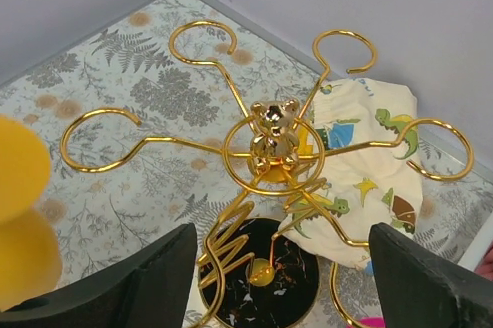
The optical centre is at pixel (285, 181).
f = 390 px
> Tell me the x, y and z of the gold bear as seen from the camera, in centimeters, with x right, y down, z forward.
(-0.7, -2.1, 23.9)
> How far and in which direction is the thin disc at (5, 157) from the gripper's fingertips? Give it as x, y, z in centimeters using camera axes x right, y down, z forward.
(-15.7, -3.2, 6.9)
